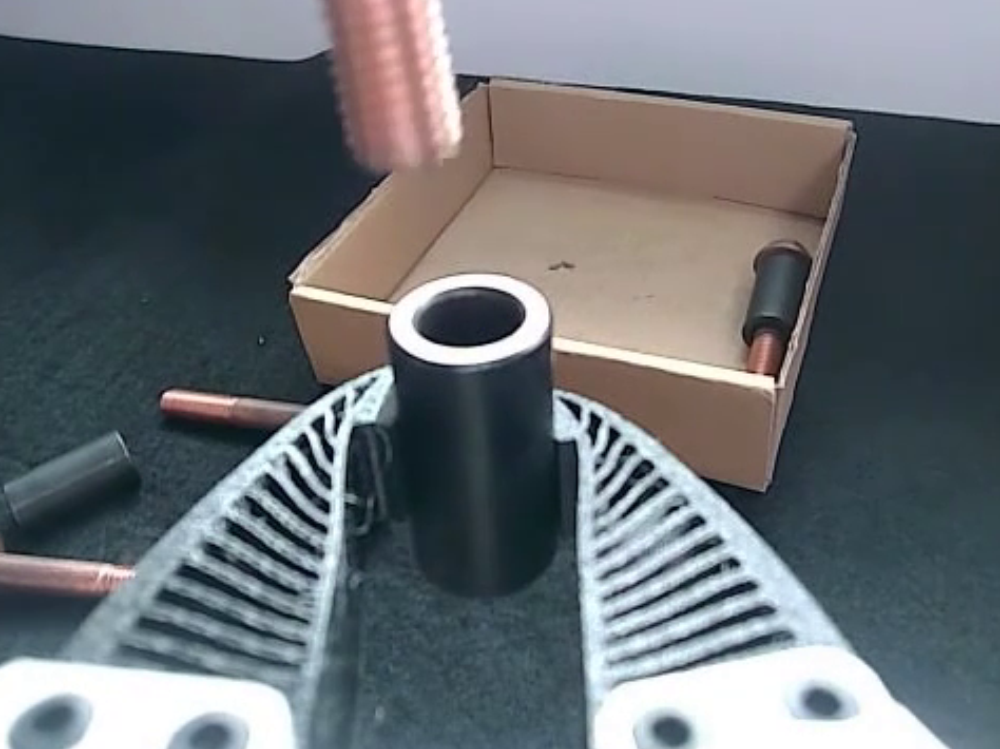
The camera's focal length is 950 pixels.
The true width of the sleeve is 0.020 metres.
